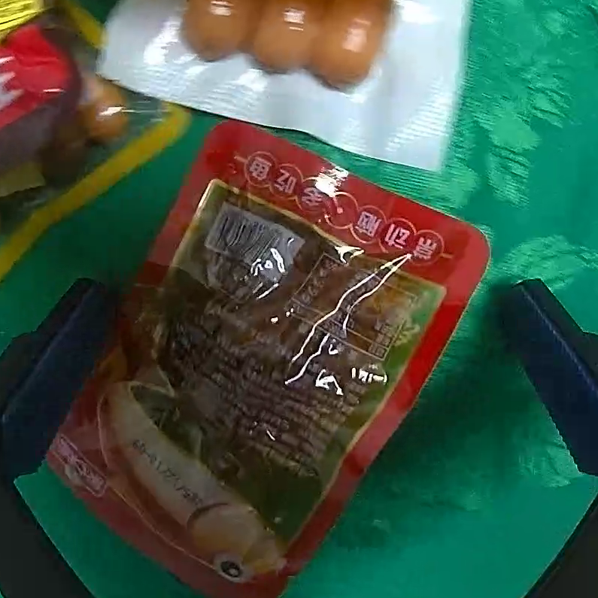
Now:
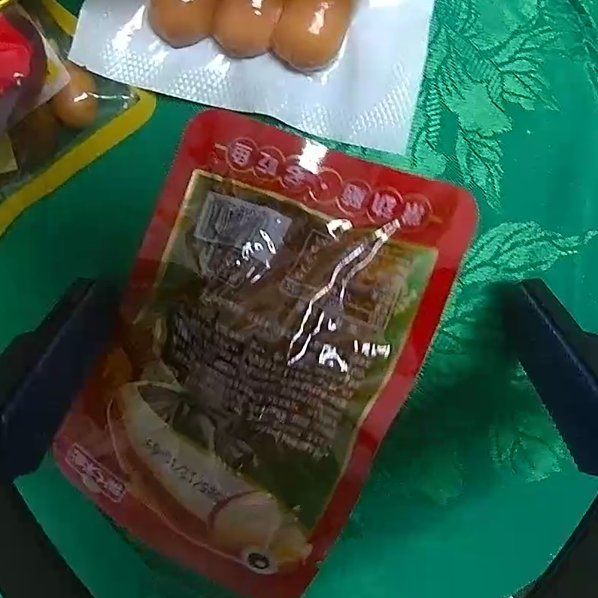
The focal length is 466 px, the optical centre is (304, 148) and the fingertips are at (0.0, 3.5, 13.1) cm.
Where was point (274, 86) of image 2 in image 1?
[309, 101]
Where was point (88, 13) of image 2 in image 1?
[117, 25]
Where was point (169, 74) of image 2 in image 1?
[202, 88]
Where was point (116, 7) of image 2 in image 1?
[146, 18]
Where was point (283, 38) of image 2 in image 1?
[319, 54]
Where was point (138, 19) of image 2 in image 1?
[169, 32]
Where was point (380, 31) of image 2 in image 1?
[416, 49]
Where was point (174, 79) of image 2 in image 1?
[206, 93]
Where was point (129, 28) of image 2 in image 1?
[160, 40]
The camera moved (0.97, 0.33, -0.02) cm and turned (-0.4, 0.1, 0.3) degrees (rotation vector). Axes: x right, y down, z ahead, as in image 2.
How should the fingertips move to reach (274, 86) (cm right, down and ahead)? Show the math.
Same point in image 1: (309, 101)
Lens distortion: small
With the camera's turn undone = (309, 101) rotated by (0.4, -0.1, -0.3) degrees = (308, 98)
Shift in x = 308 - 274 = 34 px
Pixels from centre = 308 - 304 = 4 px
Depth = (focal length * move right - pixels from centre * move ahead) / shift = (466 * 0.97 - 4 * (-0.02)) / 34 = (452.02 - (-0.08)) / 34 = 452.1 / 34 = 13.3 cm
Right of the camera = (x - centre x) * depth / focal length = (274 - 304) * 13.3 / 466 = -0.9 cm
Down from the camera = (y - centre y) * depth / focal length = (86 - 148) * 13.3 / 466 = -1.8 cm
From the fingertips = (right, down, depth) - fingertips = (-0.9, -1.8, 13.3) - (0.0, 3.5, 13.1) = (-0.9, -5.3, 0.2) cm
Between the fingers? no
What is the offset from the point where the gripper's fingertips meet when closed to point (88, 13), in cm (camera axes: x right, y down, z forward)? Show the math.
Same point in image 1: (117, 25)
Lens distortion: too large to triangulate
Depth by eye: about 12.1 cm
Right of the camera: about -6.3 cm
Down from the camera: about -3.9 cm
From the fingertips = (right, down, depth) - fingertips = (-6.3, -3.9, 12.1) - (0.0, 3.5, 13.1) = (-6.3, -7.4, -1.0) cm
Between the fingers? no
